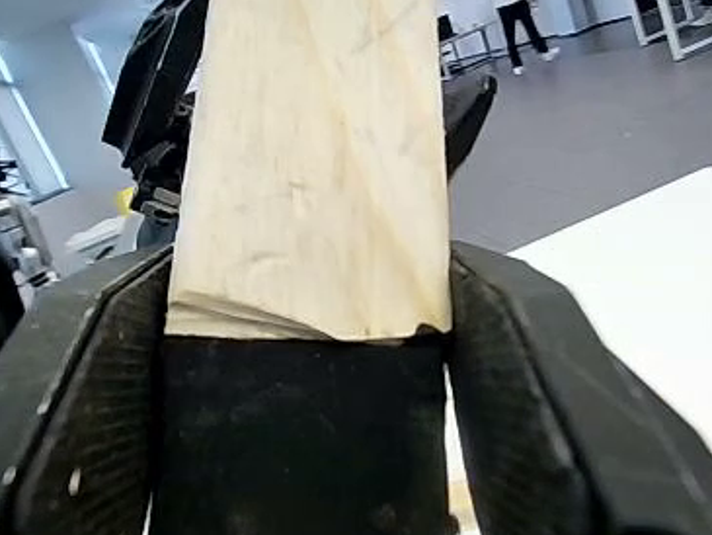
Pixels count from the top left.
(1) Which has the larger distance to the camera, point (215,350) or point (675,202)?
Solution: Point (675,202).
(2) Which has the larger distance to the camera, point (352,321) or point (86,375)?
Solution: Point (352,321).
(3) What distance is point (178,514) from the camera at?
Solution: ~8.1 cm.
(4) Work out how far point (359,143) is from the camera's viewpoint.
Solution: ~8.9 cm.
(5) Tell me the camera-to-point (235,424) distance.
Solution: ~8.2 cm.
